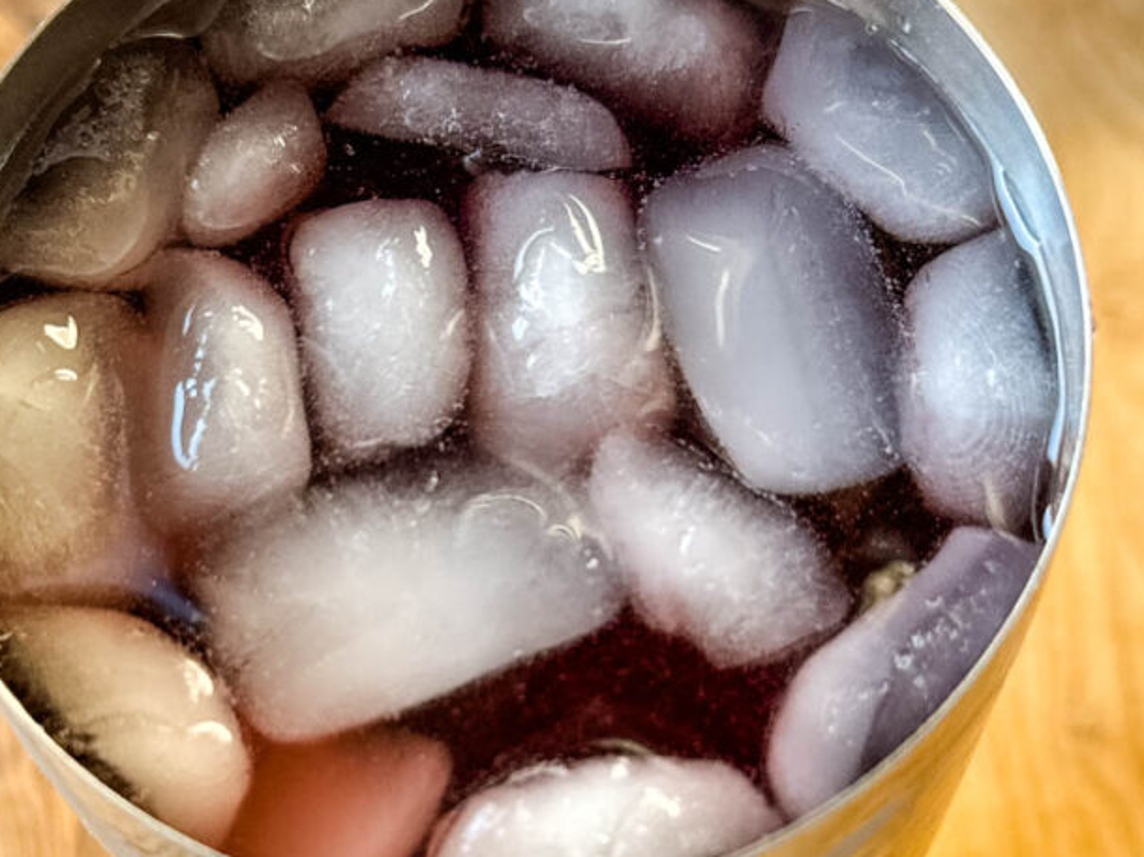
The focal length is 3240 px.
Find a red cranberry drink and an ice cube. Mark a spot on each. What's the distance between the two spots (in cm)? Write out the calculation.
Red cranberry drink: pixel (496, 413), depth ≈ 25.7 cm
Ice cube: pixel (398, 591), depth ≈ 24.7 cm
Gap across the image ≈ 1.5 cm
Depth gap = 25.7 − 24.7 = 1.0 cm
Distance = √(gap across the image² + depth gap²) = √(1.5² + 1.0²) = 1.8 cm
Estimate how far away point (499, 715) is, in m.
0.243
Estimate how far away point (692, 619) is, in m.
0.246
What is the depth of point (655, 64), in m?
0.275
